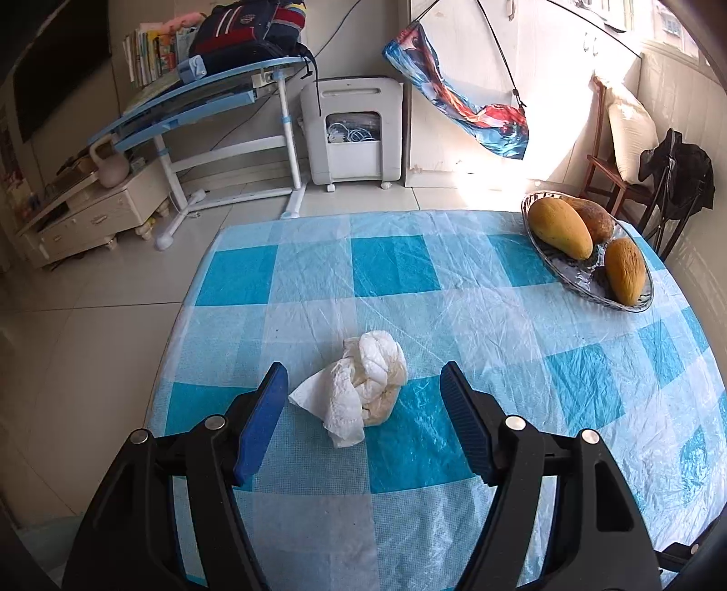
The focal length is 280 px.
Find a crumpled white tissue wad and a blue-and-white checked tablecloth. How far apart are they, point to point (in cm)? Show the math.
Crumpled white tissue wad: at (359, 387), depth ≈ 12.1 cm
Blue-and-white checked tablecloth: at (409, 282), depth ≈ 17.9 cm
Difference across the image ≈ 5.9 cm
Depth difference = 17.9 − 12.1 = 5.8 cm
Straight-line distance = √(difference across the image² + depth difference²) = √(5.9² + 5.8²) = 8.3 cm
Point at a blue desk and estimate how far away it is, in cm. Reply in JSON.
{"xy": [205, 91], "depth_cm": 56.9}
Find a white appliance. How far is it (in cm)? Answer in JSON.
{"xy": [355, 132], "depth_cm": 90.9}
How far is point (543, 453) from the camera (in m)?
0.06
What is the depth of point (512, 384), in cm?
13.0
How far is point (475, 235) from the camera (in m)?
0.21
